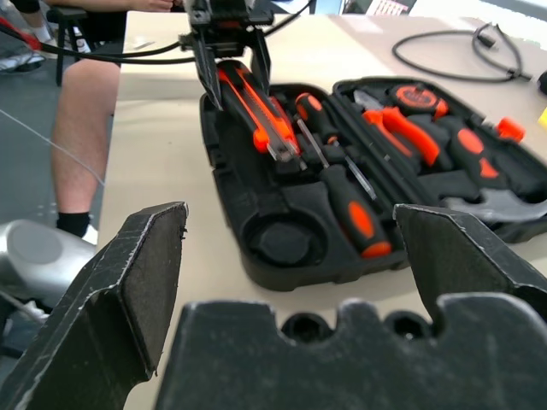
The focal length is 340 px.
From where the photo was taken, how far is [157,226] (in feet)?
0.248

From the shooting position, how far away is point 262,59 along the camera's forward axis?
1.063 feet

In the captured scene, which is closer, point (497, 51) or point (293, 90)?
point (293, 90)

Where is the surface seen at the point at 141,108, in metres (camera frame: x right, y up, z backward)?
(-0.143, 0.105, -0.372)

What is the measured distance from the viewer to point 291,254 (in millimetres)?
226

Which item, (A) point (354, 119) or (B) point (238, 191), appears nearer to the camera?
(B) point (238, 191)

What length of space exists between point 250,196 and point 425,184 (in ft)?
0.479

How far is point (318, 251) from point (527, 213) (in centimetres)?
17.5

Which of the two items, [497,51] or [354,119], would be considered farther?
[497,51]

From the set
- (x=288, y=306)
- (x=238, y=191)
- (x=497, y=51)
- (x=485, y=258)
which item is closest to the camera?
(x=485, y=258)

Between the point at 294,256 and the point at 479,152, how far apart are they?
21.5 cm

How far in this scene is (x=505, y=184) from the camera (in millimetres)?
291

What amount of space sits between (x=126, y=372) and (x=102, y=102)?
0.902 m

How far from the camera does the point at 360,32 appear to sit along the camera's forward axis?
649 millimetres

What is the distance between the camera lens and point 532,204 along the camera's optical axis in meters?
0.271

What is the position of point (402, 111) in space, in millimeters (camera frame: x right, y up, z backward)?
(147, 102, -373)

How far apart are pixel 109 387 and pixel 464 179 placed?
30.8cm

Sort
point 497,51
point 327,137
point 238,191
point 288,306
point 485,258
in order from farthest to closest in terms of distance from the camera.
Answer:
point 497,51 > point 327,137 > point 238,191 > point 288,306 > point 485,258

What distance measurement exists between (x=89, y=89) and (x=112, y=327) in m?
0.905

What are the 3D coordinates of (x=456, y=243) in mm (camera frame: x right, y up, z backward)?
(40, -9, -71)

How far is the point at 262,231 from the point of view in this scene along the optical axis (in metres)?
0.239

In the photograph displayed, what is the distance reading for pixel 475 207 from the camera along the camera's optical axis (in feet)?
0.874

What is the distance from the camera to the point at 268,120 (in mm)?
287
